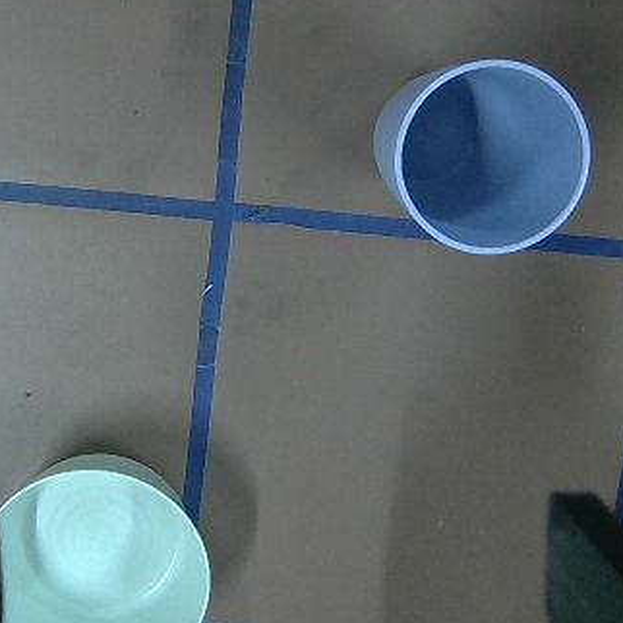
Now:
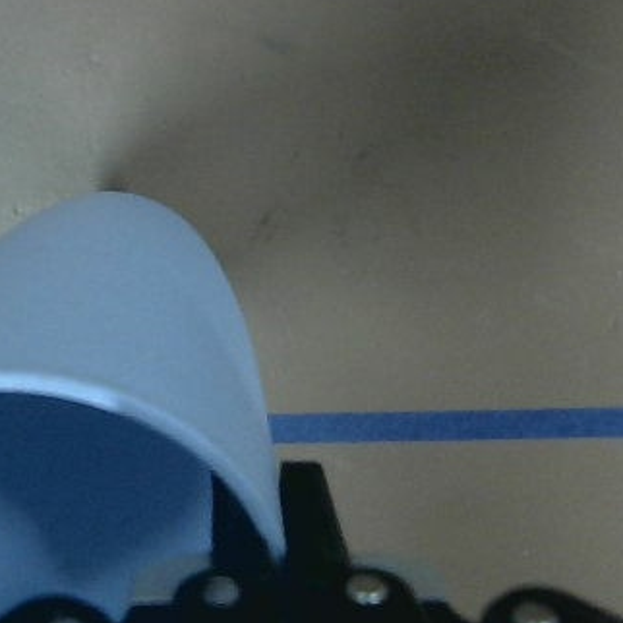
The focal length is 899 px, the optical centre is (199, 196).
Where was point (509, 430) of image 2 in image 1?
[585, 248]
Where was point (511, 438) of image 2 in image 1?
[585, 253]
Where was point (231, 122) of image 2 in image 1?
[469, 50]
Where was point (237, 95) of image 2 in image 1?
[475, 36]
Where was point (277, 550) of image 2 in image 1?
on the gripper
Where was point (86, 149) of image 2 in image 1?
[389, 54]
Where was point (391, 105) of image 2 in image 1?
[552, 54]
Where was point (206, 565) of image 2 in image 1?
on the gripper
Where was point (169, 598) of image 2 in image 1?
on the gripper
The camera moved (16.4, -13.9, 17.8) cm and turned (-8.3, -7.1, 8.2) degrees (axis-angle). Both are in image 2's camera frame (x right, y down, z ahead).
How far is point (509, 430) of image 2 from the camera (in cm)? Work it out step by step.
Same point in image 1: (585, 248)
Lens distortion: small
Corrected for the turn = (585, 248) rotated by (8.3, 7.1, -8.2) degrees = (722, 49)
Parallax in y = 49 - 430 = -381 px
Pixels from centre = 49 - 196 = -147 px
Depth = (focal length × move down - pixels from centre × move ahead) / parallax = (899 × (-13.9) - (-147) × 17.8) / (-381) = (-12496.1 - (-2616.6)) / (-381) = -9879.5 / (-381) = 25.9 cm
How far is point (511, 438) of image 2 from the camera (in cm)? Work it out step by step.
Same point in image 1: (585, 253)
Lens distortion: small
Corrected for the turn = (585, 253) rotated by (8.3, 7.1, -8.2) degrees = (723, 54)
Parallax in y = 54 - 438 = -384 px
Pixels from centre = 54 - 196 = -142 px
Depth = (focal length × move down - pixels from centre × move ahead) / parallax = (899 × (-13.9) - (-142) × 17.8) / (-384) = (-12496.1 - (-2527.6)) / (-384) = -9968.5 / (-384) = 26.0 cm
